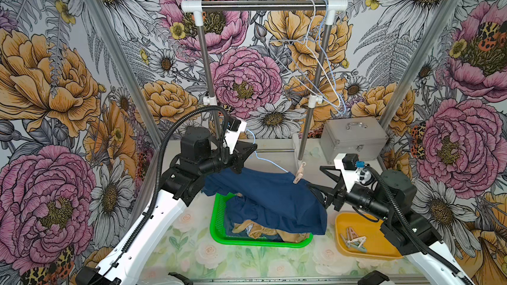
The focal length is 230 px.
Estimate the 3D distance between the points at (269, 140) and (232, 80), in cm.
41.5
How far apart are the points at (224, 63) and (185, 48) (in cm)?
15.9
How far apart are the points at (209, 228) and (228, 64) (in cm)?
66.6
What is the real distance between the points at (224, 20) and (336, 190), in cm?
72.3
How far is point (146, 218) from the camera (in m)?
0.443
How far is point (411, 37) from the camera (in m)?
0.874
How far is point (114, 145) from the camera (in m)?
0.889
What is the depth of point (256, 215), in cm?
79.6
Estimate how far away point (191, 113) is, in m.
0.427
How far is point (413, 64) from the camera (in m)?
0.926
